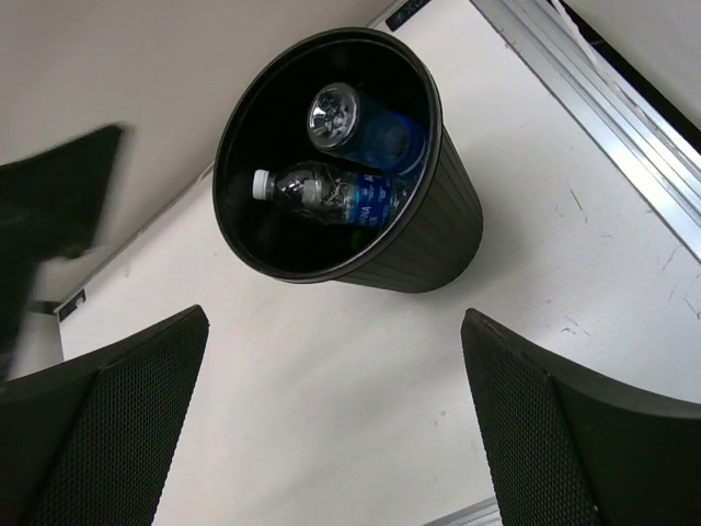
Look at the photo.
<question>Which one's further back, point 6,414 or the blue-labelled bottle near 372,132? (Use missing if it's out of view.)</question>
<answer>The blue-labelled bottle near 372,132.</answer>
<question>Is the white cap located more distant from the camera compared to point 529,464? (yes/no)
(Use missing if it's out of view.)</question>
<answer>Yes.</answer>
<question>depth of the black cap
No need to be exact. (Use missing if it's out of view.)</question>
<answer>missing</answer>
